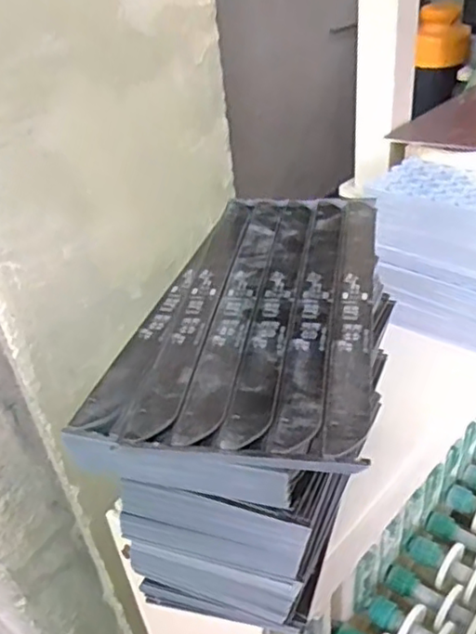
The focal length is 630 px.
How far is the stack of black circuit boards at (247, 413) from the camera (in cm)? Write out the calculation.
Edges: (242, 200), (242, 624)
Actual span ≈ 25.1 cm
Apparent span = 624 − 200 = 424 px
Distance from the camera = focal length × actual span ÷ apparent span = 630 × 25.1 ÷ 424 = 37.3 cm
